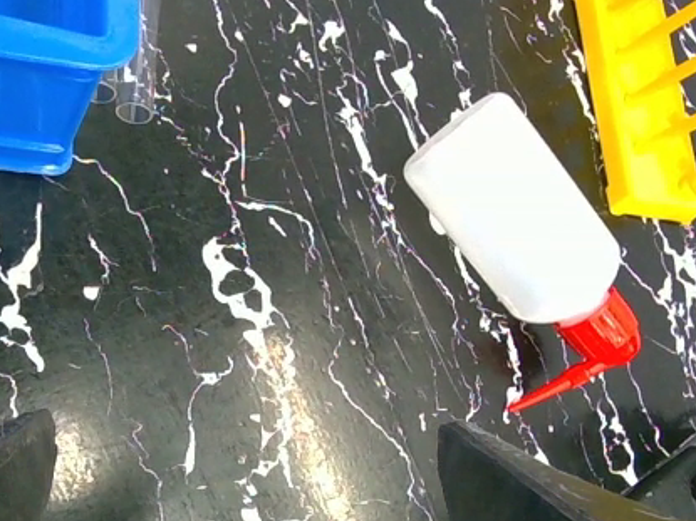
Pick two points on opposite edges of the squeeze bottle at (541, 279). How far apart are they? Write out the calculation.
True size ≈ 14.9 cm
Edges: (466, 110), (587, 381)
Size in pixels = √((587 − 466)² + (381 − 110)²) = 297 px
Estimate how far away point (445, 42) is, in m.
0.368
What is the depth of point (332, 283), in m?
0.302
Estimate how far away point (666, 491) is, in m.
0.377
